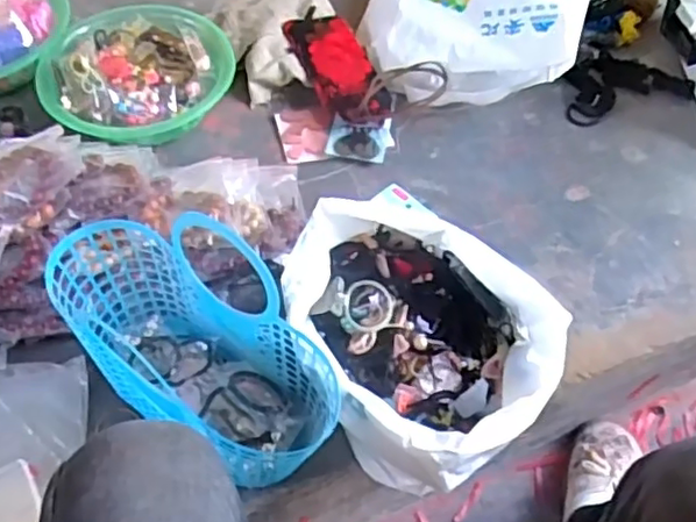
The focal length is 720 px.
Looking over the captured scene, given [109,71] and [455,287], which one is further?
[109,71]

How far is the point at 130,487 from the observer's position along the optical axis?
44.9cm

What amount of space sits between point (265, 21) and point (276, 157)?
0.720ft

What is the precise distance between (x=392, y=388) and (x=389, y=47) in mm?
508

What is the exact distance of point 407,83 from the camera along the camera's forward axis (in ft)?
3.222

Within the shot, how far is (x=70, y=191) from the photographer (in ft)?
2.469

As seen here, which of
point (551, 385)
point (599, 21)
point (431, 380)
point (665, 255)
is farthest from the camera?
point (599, 21)

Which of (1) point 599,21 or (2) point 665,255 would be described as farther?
(1) point 599,21

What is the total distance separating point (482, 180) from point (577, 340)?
241mm

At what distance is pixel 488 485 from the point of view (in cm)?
88.4

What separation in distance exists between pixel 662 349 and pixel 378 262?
0.341 m

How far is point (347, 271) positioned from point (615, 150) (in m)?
0.445

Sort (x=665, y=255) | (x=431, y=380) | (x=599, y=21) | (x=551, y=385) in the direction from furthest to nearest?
(x=599, y=21), (x=665, y=255), (x=431, y=380), (x=551, y=385)

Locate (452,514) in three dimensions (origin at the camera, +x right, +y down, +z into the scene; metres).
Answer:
(0.123, 0.299, 0.853)

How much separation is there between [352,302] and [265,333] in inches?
4.42

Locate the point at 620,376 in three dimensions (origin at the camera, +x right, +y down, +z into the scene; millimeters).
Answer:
(305, 129, 806)

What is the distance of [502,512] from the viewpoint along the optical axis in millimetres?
868

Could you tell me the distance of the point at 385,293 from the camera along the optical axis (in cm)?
72.9

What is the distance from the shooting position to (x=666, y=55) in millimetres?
1015

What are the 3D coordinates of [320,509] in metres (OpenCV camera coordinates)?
(-0.028, 0.251, 0.730)

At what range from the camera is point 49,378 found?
2.402 feet

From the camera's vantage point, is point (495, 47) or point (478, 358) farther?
point (495, 47)

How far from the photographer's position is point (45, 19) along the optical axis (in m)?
0.953
